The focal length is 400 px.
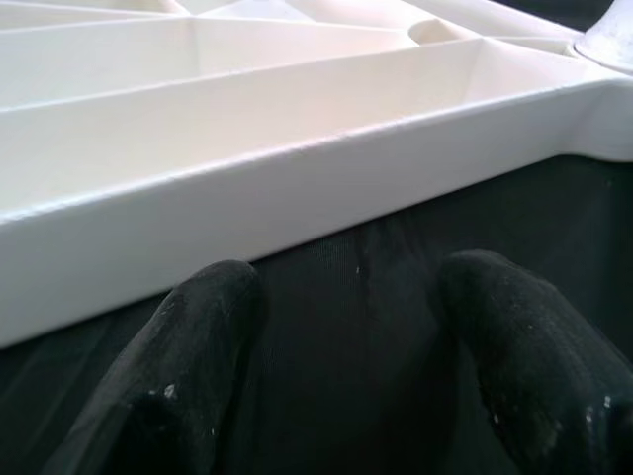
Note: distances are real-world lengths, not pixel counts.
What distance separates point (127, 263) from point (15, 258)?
2.1cm

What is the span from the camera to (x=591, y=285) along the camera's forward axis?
0.126 metres

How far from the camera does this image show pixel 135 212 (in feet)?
0.266

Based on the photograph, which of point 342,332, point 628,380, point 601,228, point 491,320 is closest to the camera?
point 628,380

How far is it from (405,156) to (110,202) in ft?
0.258

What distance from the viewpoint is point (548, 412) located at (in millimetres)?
58

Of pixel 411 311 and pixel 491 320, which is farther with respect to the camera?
pixel 411 311

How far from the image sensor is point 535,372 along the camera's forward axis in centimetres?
6.1

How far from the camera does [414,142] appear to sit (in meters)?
0.115

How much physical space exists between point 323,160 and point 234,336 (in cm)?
4.7

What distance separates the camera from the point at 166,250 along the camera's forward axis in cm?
9.3

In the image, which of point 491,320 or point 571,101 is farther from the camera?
point 571,101

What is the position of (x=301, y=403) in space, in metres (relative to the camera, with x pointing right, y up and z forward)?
(-0.003, -0.039, 0.091)

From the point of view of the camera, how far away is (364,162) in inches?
4.28

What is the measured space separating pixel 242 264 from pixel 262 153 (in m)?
0.026

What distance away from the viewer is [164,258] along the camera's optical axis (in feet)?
0.308

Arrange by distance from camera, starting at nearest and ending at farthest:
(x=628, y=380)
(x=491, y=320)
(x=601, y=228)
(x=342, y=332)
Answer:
1. (x=628, y=380)
2. (x=491, y=320)
3. (x=342, y=332)
4. (x=601, y=228)

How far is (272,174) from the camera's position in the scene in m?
0.093

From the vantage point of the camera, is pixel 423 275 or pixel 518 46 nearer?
pixel 423 275

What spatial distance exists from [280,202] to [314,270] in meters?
0.027

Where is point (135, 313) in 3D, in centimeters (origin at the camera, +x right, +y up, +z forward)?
(-4.5, -2.0, 9.7)

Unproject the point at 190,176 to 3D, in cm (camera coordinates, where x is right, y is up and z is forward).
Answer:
(-2.6, 1.2, 8.2)

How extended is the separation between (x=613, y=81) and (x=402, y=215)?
3.92 inches
